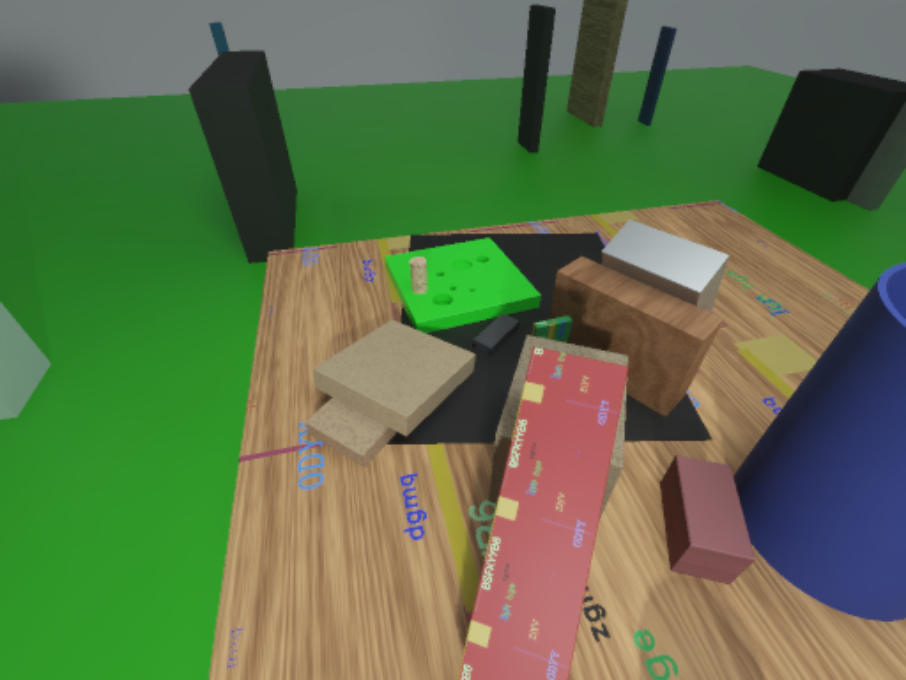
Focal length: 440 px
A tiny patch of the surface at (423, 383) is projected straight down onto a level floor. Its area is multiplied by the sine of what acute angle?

80 deg

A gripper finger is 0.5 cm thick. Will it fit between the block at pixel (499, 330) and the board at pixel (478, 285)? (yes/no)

yes

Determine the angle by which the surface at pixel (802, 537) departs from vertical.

1 deg

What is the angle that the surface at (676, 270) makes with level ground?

25 deg

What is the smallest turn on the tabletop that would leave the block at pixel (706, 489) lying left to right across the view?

76 deg

